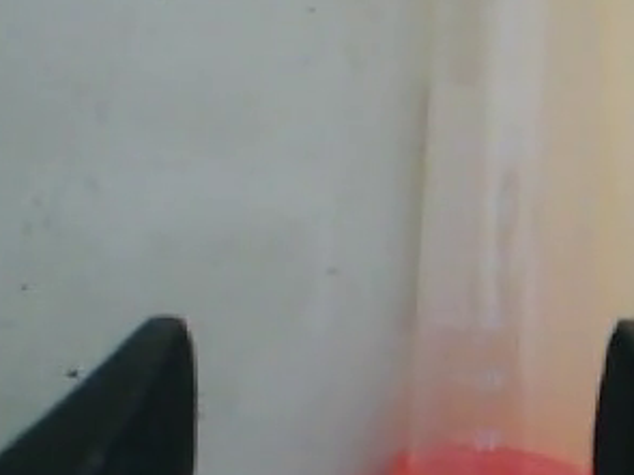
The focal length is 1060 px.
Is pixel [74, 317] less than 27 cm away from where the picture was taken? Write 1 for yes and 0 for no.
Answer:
1
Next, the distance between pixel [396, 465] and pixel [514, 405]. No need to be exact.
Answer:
2 cm
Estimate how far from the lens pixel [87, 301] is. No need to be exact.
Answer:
16 cm
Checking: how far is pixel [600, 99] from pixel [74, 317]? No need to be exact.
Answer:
9 cm
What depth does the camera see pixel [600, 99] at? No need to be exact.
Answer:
18 cm
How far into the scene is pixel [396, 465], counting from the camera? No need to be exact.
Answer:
17 cm
